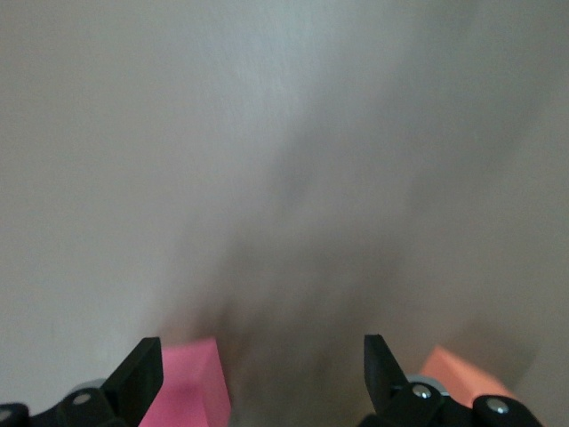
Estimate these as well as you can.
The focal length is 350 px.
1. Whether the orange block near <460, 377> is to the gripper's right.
yes
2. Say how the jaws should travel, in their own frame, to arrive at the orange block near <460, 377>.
right: 128 mm / down: 56 mm / forward: 56 mm
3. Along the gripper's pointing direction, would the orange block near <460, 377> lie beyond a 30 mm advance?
yes
